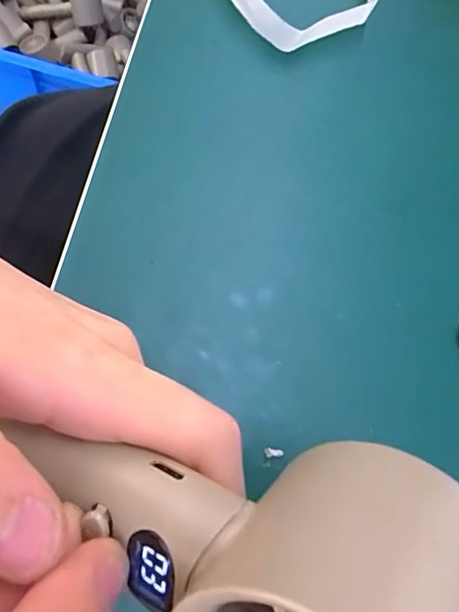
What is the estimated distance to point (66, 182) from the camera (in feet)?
1.059

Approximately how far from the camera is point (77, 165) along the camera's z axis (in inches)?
12.63

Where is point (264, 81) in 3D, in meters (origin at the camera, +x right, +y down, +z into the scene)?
(0.016, -0.116, 0.257)

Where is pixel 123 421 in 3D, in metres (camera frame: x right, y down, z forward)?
(-0.028, 0.028, 0.133)

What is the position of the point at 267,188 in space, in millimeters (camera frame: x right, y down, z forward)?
(18, -64, 275)

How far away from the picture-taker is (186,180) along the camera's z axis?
0.295 metres

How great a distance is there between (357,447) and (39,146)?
0.922 feet

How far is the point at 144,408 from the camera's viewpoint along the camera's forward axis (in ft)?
0.445

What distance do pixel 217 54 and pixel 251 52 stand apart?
22 mm

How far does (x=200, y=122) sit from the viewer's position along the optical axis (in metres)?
0.283

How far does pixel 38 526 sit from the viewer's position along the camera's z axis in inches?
4.35

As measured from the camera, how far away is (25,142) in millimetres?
323

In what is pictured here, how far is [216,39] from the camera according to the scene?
0.261m

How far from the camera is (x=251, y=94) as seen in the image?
262 millimetres
